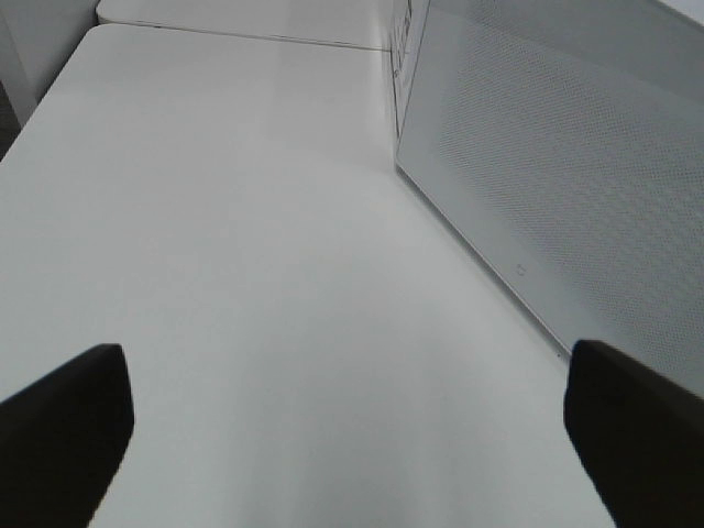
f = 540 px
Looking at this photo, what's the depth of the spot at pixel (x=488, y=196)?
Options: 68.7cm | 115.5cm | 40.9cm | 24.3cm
40.9cm

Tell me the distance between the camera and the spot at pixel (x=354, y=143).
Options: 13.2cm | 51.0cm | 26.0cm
51.0cm

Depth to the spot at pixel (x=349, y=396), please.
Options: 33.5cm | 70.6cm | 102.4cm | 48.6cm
33.5cm

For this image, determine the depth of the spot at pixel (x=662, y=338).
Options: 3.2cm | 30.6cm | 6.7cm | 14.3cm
30.6cm

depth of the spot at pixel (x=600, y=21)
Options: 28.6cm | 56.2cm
28.6cm

